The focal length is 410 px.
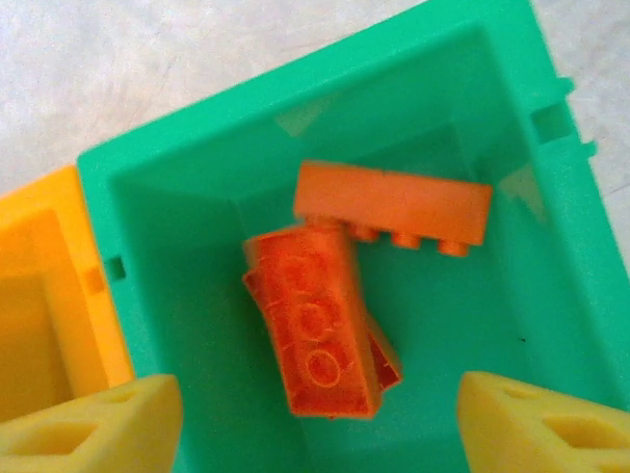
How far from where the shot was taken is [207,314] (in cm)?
13.6

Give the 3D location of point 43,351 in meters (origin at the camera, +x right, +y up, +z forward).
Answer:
(-0.140, -0.060, 0.207)

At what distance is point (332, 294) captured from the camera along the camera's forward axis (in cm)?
13.5

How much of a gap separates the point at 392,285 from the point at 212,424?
0.280ft

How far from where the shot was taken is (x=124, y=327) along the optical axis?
11.1 centimetres

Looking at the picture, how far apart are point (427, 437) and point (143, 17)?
231 millimetres

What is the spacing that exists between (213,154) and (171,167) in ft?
0.042

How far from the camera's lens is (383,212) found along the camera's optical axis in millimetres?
135

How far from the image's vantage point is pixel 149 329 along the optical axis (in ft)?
0.362

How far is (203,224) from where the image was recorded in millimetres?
150

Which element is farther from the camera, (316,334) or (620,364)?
(316,334)

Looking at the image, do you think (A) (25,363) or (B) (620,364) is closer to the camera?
(B) (620,364)

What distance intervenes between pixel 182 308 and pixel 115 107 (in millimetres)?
131

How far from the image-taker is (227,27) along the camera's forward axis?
18.7cm

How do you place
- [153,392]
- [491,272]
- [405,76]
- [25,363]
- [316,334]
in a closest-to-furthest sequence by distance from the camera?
[153,392], [405,76], [316,334], [491,272], [25,363]

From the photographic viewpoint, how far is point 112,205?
11.2 centimetres

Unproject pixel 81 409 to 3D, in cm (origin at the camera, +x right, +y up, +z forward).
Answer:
(-4.2, -3.1, 7.2)

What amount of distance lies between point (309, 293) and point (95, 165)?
0.075m

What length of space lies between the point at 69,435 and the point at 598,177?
177mm

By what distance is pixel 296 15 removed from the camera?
7.01 inches

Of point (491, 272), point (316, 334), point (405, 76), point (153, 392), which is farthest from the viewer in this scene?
point (491, 272)

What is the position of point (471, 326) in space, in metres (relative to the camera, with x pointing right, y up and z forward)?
(0.061, -0.036, 0.160)

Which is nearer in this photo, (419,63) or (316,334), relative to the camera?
(419,63)
